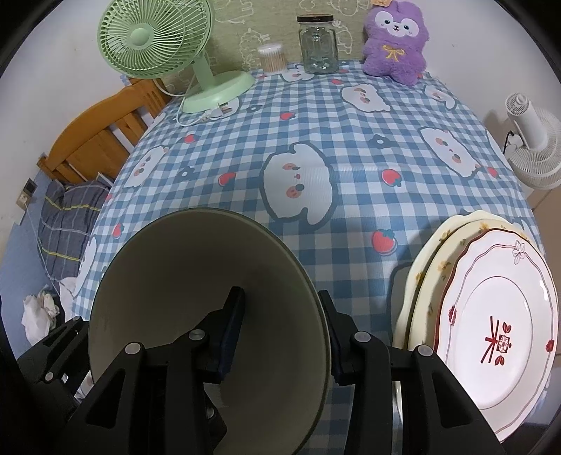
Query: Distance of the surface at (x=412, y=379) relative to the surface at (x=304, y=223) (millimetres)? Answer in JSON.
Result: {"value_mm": 161}
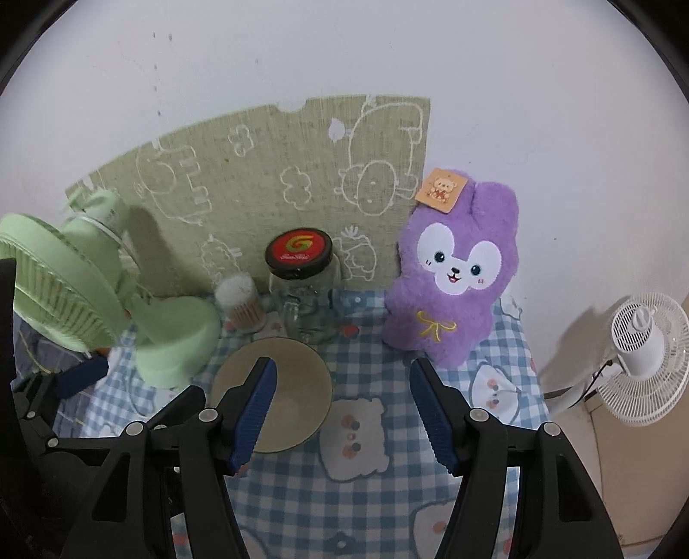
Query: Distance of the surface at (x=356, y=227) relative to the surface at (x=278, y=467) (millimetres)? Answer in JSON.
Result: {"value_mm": 301}
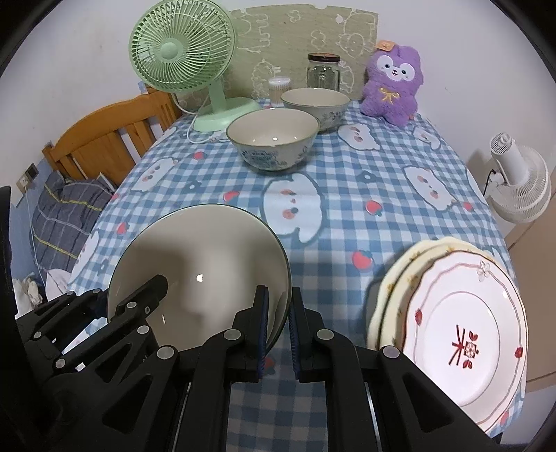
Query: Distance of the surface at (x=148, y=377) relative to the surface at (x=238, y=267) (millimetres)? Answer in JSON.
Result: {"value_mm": 117}
